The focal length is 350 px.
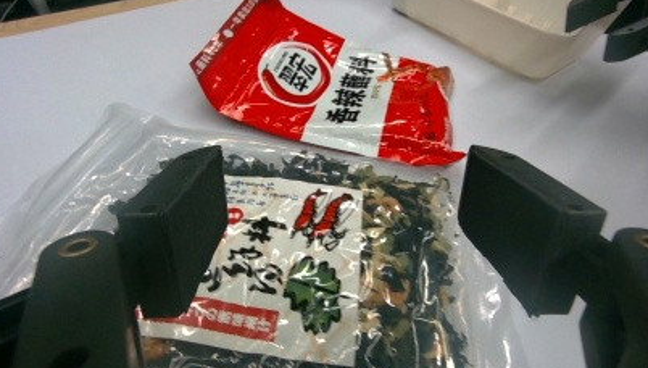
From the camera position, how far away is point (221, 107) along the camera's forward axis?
26.0 centimetres

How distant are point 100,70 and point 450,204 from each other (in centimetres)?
30.4

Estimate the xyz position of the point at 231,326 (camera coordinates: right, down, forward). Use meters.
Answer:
(-0.040, 0.062, 0.151)

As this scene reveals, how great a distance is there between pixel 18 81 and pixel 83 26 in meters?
0.101

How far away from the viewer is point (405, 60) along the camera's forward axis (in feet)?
1.104

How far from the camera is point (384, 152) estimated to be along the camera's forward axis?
25.8 centimetres

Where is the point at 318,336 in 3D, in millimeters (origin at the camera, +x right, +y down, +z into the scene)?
(-2, 66, 150)

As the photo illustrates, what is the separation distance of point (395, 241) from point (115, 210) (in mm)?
154

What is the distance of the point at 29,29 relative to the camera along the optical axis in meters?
0.331

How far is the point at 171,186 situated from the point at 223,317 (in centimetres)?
9.1

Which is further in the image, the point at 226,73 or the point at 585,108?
the point at 585,108

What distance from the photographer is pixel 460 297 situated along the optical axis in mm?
181

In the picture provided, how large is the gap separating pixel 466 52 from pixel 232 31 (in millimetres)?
259

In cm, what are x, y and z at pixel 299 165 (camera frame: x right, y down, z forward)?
(-1.6, -1.2, 22.9)

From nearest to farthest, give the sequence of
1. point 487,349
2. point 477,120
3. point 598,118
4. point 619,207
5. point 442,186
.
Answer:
point 487,349 → point 442,186 → point 619,207 → point 477,120 → point 598,118

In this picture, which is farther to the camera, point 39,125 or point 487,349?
point 39,125

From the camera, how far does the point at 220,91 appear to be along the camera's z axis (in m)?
0.266

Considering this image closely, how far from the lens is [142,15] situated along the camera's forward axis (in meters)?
0.372

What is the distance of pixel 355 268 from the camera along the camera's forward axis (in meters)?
0.171

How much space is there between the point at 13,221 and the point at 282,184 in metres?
0.148

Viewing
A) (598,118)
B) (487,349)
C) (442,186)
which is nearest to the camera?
(487,349)

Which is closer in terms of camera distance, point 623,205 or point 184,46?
point 623,205

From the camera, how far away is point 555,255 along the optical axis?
2.97 inches
